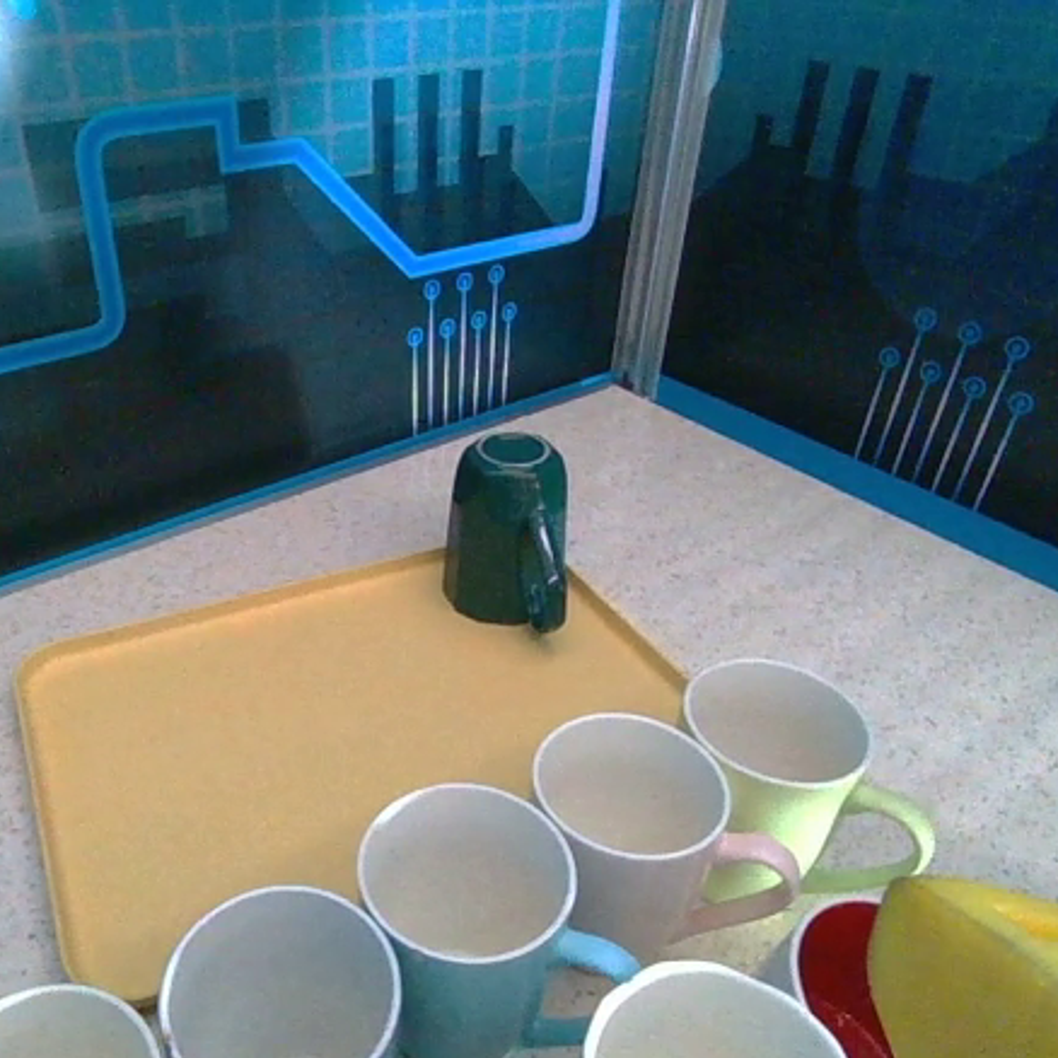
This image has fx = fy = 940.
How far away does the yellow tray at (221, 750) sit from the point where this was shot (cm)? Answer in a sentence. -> The yellow tray at (221, 750) has a depth from the camera of 54.1cm.
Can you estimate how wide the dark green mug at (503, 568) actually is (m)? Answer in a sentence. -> A gripper closing on the dark green mug at (503, 568) needs an opening of about 0.074m.
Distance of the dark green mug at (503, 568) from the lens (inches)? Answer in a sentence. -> The estimated depth of the dark green mug at (503, 568) from the camera is 24.1in.
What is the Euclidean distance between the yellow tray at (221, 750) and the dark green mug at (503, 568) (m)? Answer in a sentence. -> The actual distance between the yellow tray at (221, 750) and the dark green mug at (503, 568) is close to 0.213m.
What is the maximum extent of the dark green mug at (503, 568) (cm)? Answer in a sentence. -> The longest visible dimension of the dark green mug at (503, 568) is 12.4cm.
